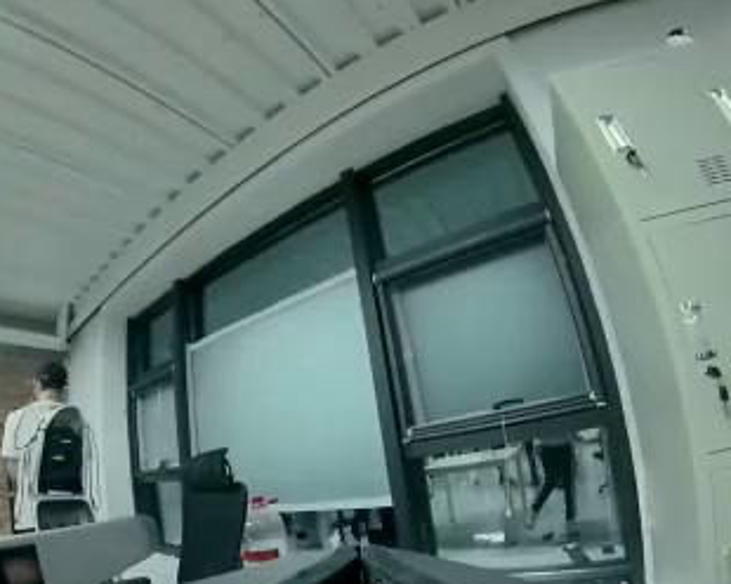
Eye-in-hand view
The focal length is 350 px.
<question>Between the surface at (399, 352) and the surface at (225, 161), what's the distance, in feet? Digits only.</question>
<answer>5.2</answer>
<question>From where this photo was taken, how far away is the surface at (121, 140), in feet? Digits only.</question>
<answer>5.9</answer>
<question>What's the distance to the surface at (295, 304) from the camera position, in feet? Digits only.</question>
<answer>6.8</answer>
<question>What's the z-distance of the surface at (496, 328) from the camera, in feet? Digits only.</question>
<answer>4.8</answer>
